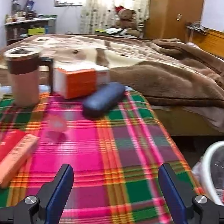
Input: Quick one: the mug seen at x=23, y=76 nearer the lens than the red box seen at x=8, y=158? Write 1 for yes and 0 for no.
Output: 0
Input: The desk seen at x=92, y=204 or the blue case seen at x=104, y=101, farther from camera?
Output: The blue case.
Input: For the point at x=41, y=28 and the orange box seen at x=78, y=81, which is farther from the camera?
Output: That would be the point at x=41, y=28.
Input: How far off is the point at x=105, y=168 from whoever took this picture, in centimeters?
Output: Roughly 25.0cm.
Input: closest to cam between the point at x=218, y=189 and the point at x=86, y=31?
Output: The point at x=218, y=189 sits closer.
